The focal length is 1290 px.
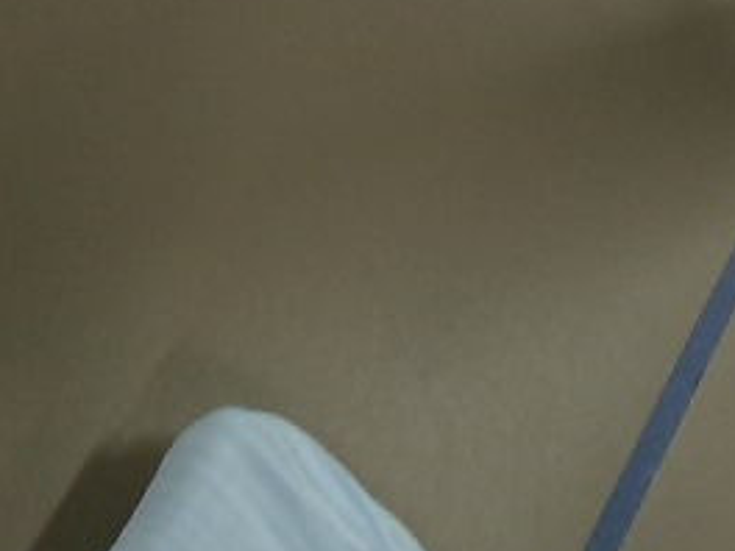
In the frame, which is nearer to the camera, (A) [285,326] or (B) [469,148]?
(A) [285,326]

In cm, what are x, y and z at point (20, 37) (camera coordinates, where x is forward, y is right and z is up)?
(29.3, -7.8, 5.4)

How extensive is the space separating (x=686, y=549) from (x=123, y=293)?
0.577 ft

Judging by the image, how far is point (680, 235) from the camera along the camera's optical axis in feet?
1.298

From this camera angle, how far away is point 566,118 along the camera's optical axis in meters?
0.383

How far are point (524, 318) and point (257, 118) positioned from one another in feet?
0.300

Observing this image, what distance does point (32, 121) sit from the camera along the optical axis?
28.8 cm

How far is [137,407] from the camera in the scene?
28.3 cm

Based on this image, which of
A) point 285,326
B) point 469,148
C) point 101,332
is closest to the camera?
point 101,332

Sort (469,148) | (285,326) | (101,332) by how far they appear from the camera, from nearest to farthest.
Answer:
(101,332) < (285,326) < (469,148)

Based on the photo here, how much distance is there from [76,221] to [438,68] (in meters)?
0.121

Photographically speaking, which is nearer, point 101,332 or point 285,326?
point 101,332

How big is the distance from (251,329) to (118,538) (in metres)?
0.059

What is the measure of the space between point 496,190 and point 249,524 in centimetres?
12.8

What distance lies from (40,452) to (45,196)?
57 mm

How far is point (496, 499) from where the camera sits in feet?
1.081

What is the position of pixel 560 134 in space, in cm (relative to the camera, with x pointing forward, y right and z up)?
(38.0, 5.6, 4.1)

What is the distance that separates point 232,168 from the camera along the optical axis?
31.4 cm

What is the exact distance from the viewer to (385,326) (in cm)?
32.6

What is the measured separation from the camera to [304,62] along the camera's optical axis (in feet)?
1.102

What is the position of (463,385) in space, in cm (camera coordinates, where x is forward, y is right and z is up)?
(33.4, 2.5, -2.8)

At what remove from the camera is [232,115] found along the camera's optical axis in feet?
1.045
